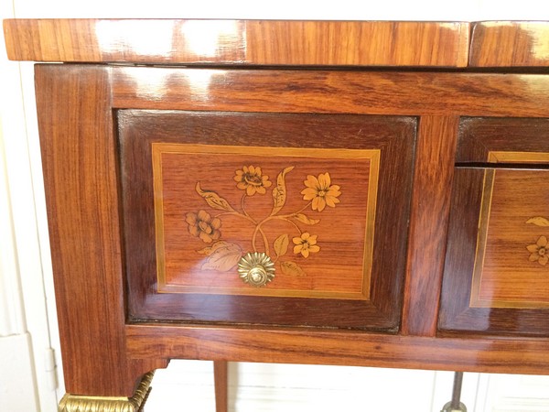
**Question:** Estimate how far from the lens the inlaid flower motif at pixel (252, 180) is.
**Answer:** Approx. 52.8 centimeters.

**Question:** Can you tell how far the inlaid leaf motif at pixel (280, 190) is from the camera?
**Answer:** Approx. 53.0 centimeters.

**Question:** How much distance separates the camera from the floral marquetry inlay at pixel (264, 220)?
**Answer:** Approx. 53.7 centimeters.

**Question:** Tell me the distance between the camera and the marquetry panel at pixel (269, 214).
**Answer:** Approx. 53.6 centimeters.

